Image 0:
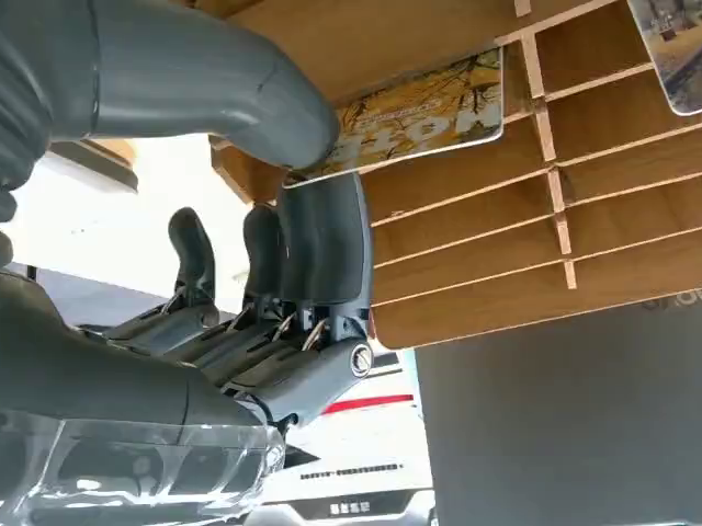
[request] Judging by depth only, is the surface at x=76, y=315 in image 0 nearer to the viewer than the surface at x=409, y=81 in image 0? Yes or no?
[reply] No
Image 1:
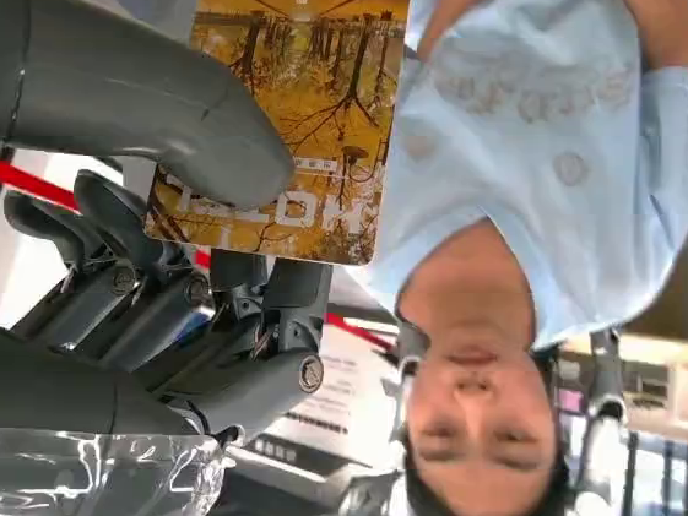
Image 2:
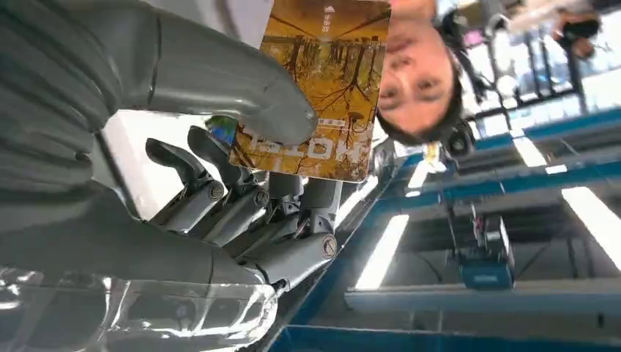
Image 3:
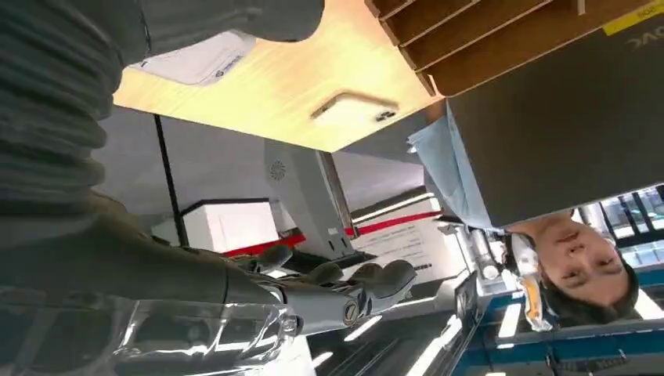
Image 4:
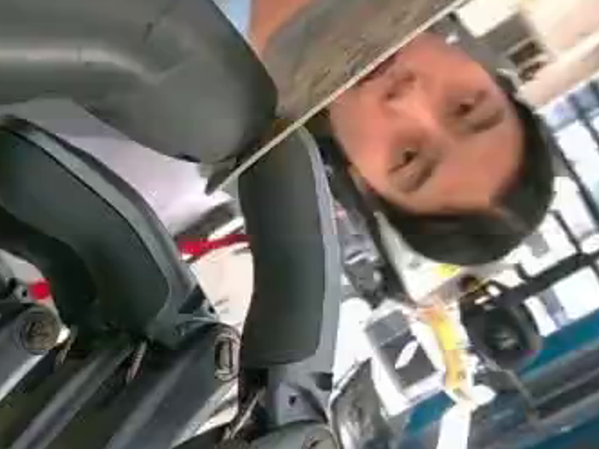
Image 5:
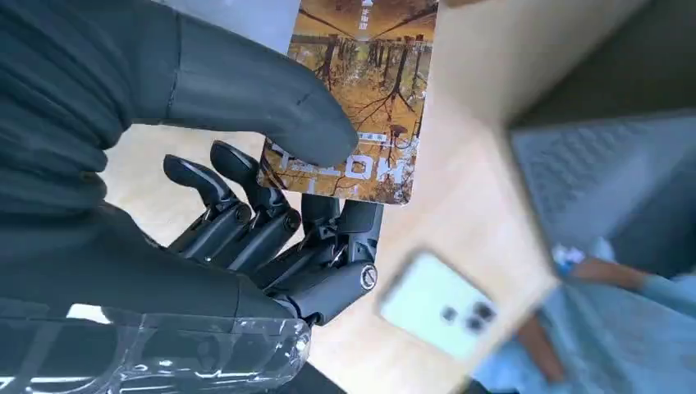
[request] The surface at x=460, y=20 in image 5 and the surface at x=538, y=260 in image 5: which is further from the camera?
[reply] surface at x=538, y=260 in image 5
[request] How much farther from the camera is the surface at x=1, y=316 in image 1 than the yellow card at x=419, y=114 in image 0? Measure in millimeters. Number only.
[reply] 2640
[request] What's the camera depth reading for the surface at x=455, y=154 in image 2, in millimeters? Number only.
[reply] 1733
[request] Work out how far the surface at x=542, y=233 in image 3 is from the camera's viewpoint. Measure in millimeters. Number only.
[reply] 777
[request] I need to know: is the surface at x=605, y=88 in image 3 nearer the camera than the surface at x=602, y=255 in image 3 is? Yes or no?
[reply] Yes
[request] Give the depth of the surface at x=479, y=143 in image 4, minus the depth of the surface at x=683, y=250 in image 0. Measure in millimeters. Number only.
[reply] 446
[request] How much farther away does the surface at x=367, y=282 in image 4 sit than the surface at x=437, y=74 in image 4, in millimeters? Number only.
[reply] 1245
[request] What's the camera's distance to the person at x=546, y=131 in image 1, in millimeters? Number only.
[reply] 644
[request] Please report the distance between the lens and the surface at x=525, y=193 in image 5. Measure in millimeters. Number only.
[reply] 383
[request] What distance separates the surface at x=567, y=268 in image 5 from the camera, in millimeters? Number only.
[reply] 449
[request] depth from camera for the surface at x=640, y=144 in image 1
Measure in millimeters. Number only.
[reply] 648
